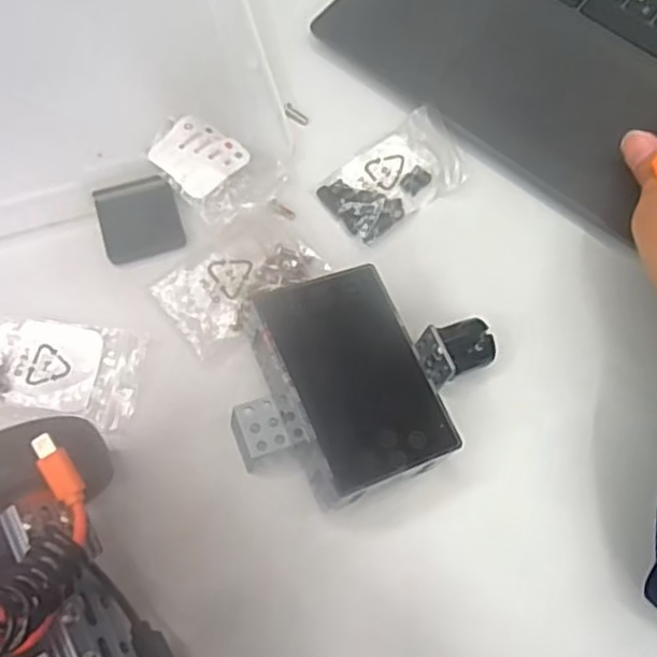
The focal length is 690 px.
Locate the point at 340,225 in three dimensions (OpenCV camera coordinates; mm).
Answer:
(7, -51, 348)

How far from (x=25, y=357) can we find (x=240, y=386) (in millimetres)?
98

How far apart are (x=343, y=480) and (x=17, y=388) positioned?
0.162m

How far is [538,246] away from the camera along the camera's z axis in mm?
340

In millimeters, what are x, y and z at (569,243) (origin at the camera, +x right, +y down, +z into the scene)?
(120, -41, 338)

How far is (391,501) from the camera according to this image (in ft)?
0.976

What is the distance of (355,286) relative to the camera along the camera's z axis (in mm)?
290

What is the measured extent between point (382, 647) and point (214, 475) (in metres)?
0.102

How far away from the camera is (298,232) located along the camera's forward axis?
345 mm

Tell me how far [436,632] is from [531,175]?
22.5 cm

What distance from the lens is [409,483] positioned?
0.300m

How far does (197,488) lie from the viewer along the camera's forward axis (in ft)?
0.995

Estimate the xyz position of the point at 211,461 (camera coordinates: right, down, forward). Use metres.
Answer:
(-0.052, 0.060, 0.307)

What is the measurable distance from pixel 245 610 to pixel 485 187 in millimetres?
232

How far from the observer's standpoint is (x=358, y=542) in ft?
0.963

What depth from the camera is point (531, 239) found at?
342mm

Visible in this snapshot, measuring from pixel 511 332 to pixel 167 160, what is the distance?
184 millimetres

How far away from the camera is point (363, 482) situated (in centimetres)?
25.7
